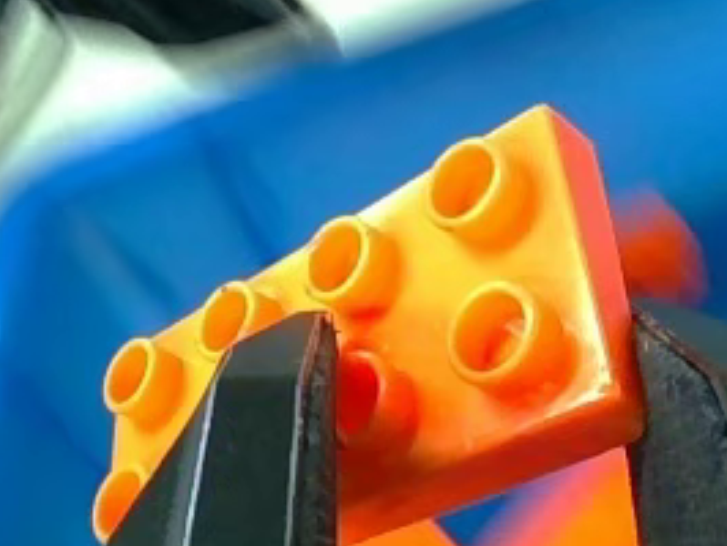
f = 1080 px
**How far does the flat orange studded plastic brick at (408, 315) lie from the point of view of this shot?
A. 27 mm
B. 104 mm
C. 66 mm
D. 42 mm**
B. 104 mm

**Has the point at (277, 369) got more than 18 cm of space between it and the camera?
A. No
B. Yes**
A. No

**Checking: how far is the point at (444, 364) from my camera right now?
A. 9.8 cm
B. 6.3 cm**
A. 9.8 cm

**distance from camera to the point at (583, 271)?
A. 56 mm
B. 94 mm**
B. 94 mm

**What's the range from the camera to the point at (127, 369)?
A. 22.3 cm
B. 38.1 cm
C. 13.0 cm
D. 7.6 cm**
C. 13.0 cm

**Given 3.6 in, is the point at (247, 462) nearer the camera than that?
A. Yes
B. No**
A. Yes

